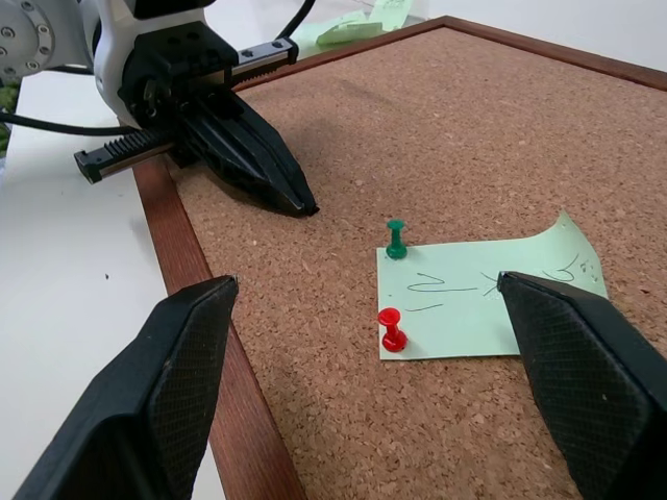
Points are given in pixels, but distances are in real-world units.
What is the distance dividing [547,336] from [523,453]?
0.131 ft

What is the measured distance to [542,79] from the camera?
0.253 meters

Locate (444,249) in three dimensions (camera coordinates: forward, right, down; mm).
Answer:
(158, 44, 0)

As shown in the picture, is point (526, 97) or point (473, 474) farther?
point (526, 97)

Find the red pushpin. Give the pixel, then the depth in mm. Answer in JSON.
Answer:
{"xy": [393, 328], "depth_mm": 125}

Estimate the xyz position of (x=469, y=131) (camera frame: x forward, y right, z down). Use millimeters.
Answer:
(218, 75, -63)

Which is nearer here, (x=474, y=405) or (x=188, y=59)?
(x=474, y=405)

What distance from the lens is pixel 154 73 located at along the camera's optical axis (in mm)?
182

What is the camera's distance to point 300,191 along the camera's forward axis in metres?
0.183

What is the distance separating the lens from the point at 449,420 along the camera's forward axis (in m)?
0.112

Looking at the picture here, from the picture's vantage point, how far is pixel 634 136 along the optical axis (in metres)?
0.195

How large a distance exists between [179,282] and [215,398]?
84 millimetres

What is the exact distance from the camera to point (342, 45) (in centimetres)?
37.1

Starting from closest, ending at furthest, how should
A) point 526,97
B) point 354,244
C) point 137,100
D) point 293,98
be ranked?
1. point 354,244
2. point 137,100
3. point 526,97
4. point 293,98

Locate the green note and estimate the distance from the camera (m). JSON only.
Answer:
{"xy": [490, 300], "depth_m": 0.137}

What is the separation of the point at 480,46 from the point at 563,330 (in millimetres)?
296

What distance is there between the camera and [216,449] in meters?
0.112

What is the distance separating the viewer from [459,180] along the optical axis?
0.188 metres

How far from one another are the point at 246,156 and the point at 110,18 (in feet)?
0.278
